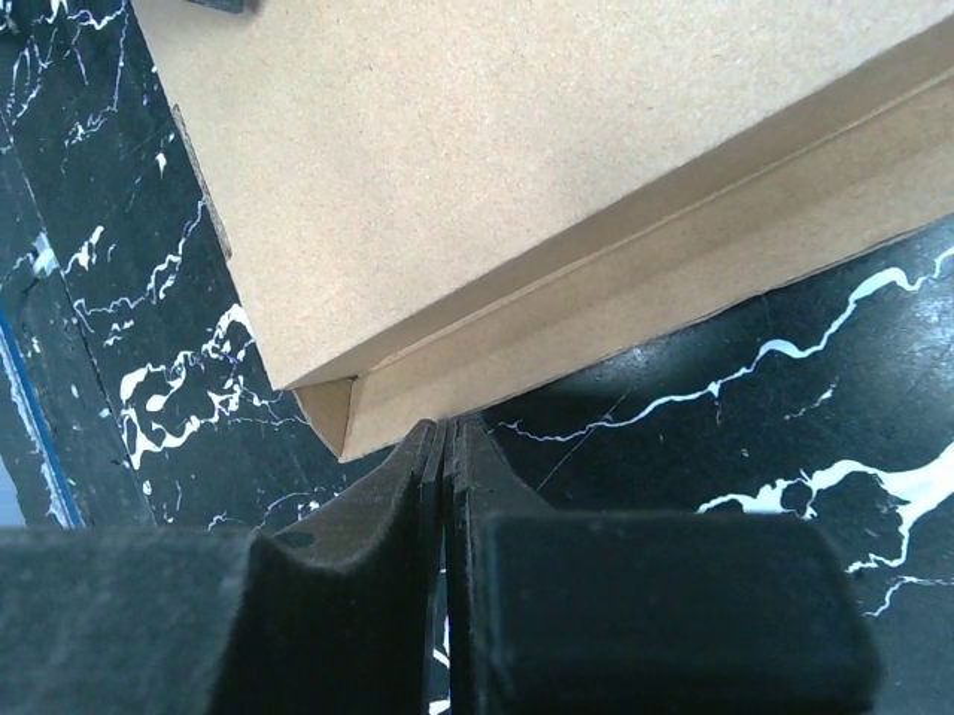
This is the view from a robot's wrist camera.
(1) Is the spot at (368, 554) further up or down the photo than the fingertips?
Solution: Down.
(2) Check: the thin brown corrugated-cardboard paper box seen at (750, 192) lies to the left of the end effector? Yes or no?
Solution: No.
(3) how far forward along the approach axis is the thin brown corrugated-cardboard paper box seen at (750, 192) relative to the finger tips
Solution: ~2.0 centimeters.
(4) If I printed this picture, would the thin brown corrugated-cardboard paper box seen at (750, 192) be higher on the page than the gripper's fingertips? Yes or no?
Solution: Yes.
